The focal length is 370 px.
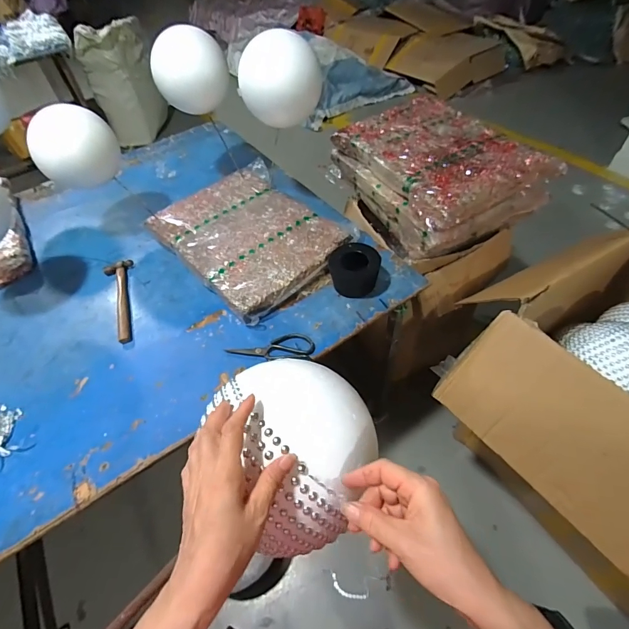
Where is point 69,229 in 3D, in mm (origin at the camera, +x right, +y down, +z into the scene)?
(-793, -275, 1206)

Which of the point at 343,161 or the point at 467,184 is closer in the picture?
the point at 467,184

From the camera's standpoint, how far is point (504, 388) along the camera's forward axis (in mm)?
795

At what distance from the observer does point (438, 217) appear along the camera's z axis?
88.2 cm

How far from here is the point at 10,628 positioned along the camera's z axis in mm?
1037

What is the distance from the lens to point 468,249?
3.409ft

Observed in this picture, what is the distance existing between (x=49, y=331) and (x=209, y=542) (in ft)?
2.90

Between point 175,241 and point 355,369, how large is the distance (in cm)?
83.0

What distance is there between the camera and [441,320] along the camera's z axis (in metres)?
1.43

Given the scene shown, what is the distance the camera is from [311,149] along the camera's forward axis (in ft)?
8.31

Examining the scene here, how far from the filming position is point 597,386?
705 millimetres

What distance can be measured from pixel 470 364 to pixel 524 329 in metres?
0.13

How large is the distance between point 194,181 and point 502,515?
59.79 inches

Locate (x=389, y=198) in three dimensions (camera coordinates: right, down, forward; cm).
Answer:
(21.0, -32.1, 103.6)

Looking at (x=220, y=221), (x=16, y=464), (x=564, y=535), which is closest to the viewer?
(x=16, y=464)

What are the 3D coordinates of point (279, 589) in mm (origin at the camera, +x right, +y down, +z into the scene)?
(-106, 835, 1133)

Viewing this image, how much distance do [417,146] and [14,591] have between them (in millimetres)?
1710

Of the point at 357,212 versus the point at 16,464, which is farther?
the point at 357,212

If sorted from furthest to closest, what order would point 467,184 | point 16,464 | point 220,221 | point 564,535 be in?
point 564,535, point 220,221, point 467,184, point 16,464

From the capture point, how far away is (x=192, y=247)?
0.98 m

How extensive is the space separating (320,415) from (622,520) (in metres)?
0.70

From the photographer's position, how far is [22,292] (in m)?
1.01
